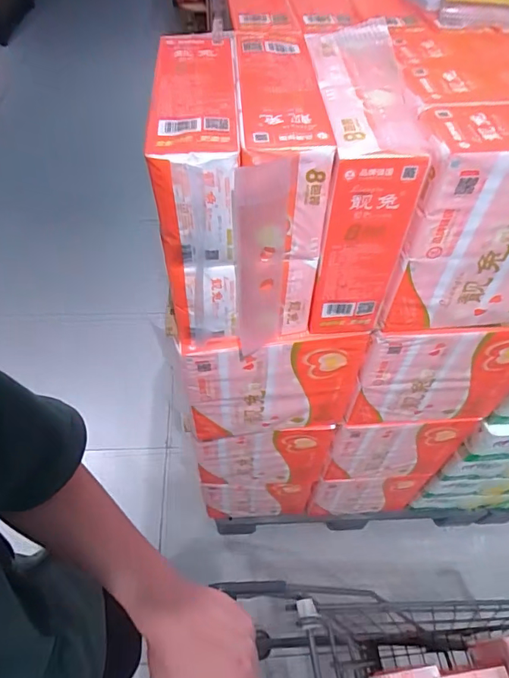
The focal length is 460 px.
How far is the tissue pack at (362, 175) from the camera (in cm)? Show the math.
Edges: (366, 21), (370, 329)
Physical size ≈ 41.4 cm
Apparent size = √((370 - 366)² + (329 - 21)²) = 308 px
Depth = focal length · physical size / apparent size = 460 · 41.4 / 308 = 61.8 cm
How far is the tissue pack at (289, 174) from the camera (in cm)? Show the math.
Edges: (283, 34), (279, 336)
Physical size ≈ 39.4 cm
Apparent size = √((283 - 279)² + (336 - 34)²) = 302 px
Depth = focal length · physical size / apparent size = 460 · 39.4 / 302 = 60.0 cm
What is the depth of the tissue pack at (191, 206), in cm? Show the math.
Edges: (189, 34), (187, 340)
Physical size ≈ 40.1 cm
Apparent size = √((189 - 187)² + (340 - 34)²) = 306 px
Depth = focal length · physical size / apparent size = 460 · 40.1 / 306 = 60.3 cm
